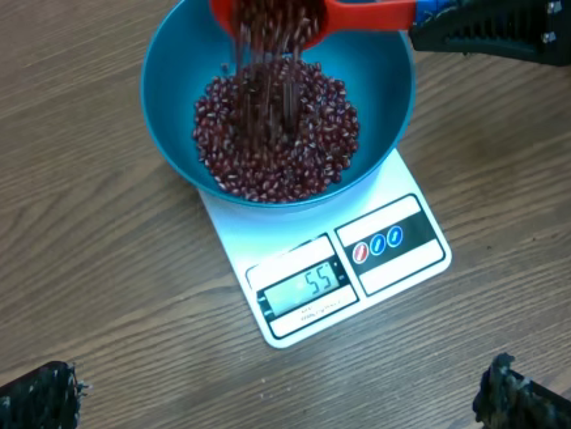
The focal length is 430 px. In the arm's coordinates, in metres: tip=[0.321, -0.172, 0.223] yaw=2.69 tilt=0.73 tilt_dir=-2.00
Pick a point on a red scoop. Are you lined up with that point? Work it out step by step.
Red scoop: pixel (379, 21)
Where the gripper would land, going straight down: (289, 365)
Gap right in the image ≈ 0.047 m
Gap up in the image ≈ 0.173 m
Image right, in the arm's axes = (cos(yaw), sin(yaw)) = (cos(2.69), sin(2.69)) = (-0.900, 0.436)
Image up, in the arm's axes = (-sin(yaw), cos(yaw)) = (-0.436, -0.900)
Move = gap right × image right + gap up × image up = 0.047 × (-0.900, 0.436) + 0.173 × (-0.436, -0.900) = (-0.118, -0.135) m
Goal = tip + move = (0.321, -0.172) + (-0.118, -0.135) = (0.203, -0.307) m
Length of the move = √((-0.118)² + (-0.135)²) = 0.179 m
Lined up (within 0.02 m)? 0.179 ≥ 0.02, so no
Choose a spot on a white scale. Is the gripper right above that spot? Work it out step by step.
White scale: pixel (327, 257)
Where the gripper would land, going straight down: (289, 365)
Gap right in the image ≈ 0.028 m
Gap up in the image ≈ 0.077 m
Image right, in the arm's axes = (cos(yaw), sin(yaw)) = (cos(2.69), sin(2.69)) = (-0.900, 0.436)
Image up, in the arm's axes = (-sin(yaw), cos(yaw)) = (-0.436, -0.900)
Move = gap right × image right + gap up × image up = 0.028 × (-0.900, 0.436) + 0.077 × (-0.436, -0.900) = (-0.059, -0.057) m
Goal = tip + move = (0.321, -0.172) + (-0.059, -0.057) = (0.262, -0.229) m
Length of the move = √((-0.059)² + (-0.057)²) = 0.082 m
Lined up (within 0.02 m)? 0.082 ≥ 0.02, so no
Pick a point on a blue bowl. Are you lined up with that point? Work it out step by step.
Blue bowl: pixel (365, 58)
Where the gripper would land, going straight down: (289, 365)
Gap right in the image ≈ 0.055 m
Gap up in the image ≈ 0.212 m
Image right, in the arm's axes = (cos(yaw), sin(yaw)) = (cos(2.69), sin(2.69)) = (-0.900, 0.436)
Image up, in the arm's axes = (-sin(yaw), cos(yaw)) = (-0.436, -0.900)
Move = gap right × image right + gap up × image up = 0.055 × (-0.900, 0.436) + 0.212 × (-0.436, -0.900) = (-0.142, -0.167) m
Goal = tip + move = (0.321, -0.172) + (-0.142, -0.167) = (0.179, -0.339) m
Length of the move = √((-0.142)² + (-0.167)²) = 0.219 m
Lined up (within 0.02 m)? 0.219 ≥ 0.02, so no
